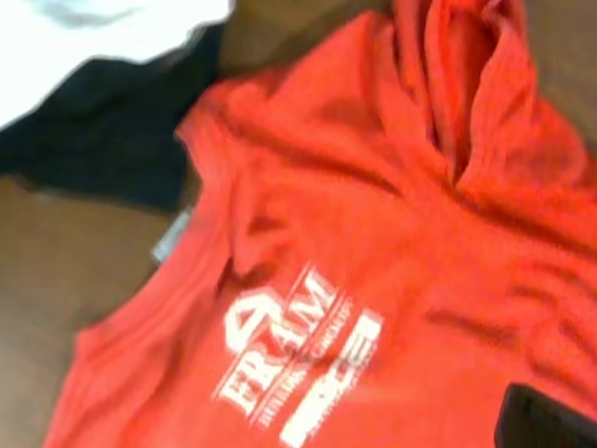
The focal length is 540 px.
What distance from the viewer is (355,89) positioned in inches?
13.67

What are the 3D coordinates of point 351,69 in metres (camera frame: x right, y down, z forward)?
(0.033, -0.098, 0.346)

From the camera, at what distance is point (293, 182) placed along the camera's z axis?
344 mm

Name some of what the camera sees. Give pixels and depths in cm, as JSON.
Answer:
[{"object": "dark garment", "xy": [90, 149], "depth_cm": 31.4}]

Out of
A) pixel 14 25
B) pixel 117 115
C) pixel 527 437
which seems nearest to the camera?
pixel 527 437

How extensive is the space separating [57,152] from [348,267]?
193mm

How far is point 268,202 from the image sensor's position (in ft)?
1.128

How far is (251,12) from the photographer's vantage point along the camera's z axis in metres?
0.354

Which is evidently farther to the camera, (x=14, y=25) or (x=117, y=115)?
(x=117, y=115)

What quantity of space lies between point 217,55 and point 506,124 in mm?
185

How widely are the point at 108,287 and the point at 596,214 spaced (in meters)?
0.312

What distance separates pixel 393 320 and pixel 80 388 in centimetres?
20.7

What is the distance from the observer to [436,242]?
351 mm

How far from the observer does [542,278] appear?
0.353m

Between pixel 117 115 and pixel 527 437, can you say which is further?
pixel 117 115

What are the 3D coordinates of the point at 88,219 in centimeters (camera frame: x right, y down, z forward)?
(-13.9, -0.3, 34.4)

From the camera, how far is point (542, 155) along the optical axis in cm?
35.2

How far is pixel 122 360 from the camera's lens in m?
0.342
